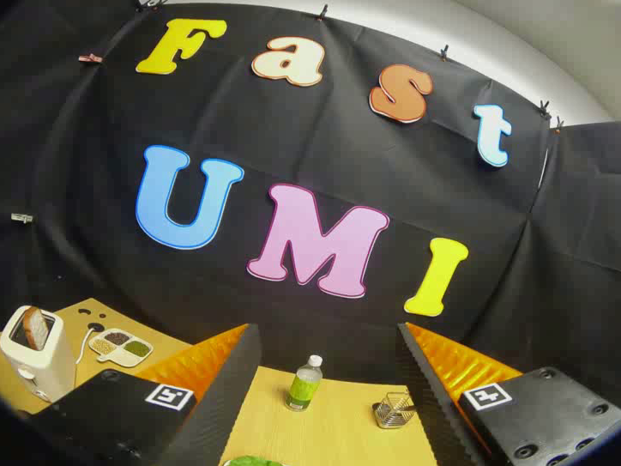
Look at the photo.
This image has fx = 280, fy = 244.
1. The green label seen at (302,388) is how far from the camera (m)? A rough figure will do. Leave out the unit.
0.55
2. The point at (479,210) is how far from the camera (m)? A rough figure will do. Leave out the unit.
0.80
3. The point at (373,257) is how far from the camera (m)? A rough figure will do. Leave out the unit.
0.80
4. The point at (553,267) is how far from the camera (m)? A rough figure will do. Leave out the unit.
0.69
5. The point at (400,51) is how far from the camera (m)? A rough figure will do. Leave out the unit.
0.78
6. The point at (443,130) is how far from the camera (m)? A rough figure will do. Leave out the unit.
0.79
